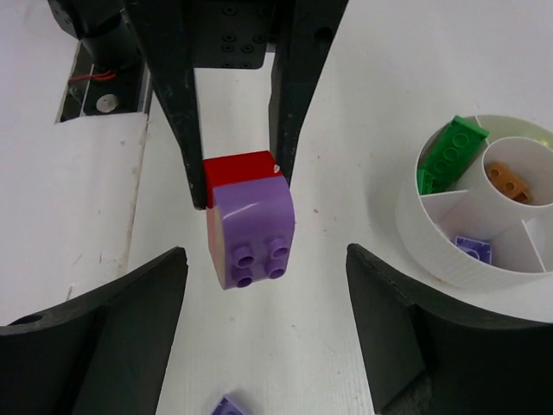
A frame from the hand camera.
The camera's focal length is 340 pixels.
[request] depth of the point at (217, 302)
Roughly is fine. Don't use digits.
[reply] Three hundred forty-three millimetres
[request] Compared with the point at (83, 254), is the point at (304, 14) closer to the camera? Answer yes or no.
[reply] Yes
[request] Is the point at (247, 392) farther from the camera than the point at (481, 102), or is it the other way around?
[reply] The point at (481, 102)
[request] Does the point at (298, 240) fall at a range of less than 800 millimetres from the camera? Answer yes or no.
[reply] Yes
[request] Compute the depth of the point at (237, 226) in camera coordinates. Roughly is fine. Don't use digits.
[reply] One hundred thirty-five millimetres
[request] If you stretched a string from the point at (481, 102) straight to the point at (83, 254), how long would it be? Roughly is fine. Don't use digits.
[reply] Five hundred nine millimetres
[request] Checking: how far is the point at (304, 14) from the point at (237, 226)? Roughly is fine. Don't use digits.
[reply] Eighty-two millimetres
